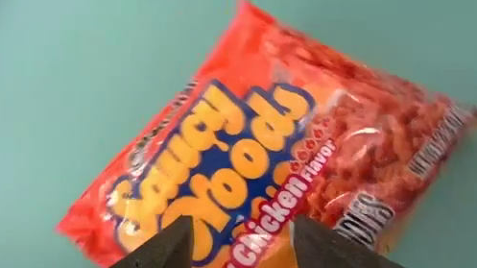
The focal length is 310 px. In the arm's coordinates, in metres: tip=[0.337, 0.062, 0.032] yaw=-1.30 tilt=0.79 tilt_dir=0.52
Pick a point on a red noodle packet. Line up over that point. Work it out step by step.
Red noodle packet: pixel (279, 163)
Going straight down, the gripper lands at: (248, 234)
Gap right in the picture: about 0.015 m
Gap up in the picture: about 0.026 m
Picture right, in the arm's axes = (cos(yaw), sin(yaw)) = (cos(-1.30), sin(-1.30)) = (0.267, -0.964)
Picture up, in the arm's axes = (-sin(yaw), cos(yaw)) = (0.964, 0.267)
Move = gap right * picture right + gap up * picture up = 0.015 * (0.267, -0.964) + 0.026 * (0.964, 0.267) = (0.029, -0.008) m
Target = tip + move = (0.337, 0.062) + (0.029, -0.008) = (0.366, 0.054) m
Length of the move = sqrt(0.029^2 + (-0.008)^2) = 0.030 m
Already lined up (within 0.02 m)? 0.030 >= 0.02, so no
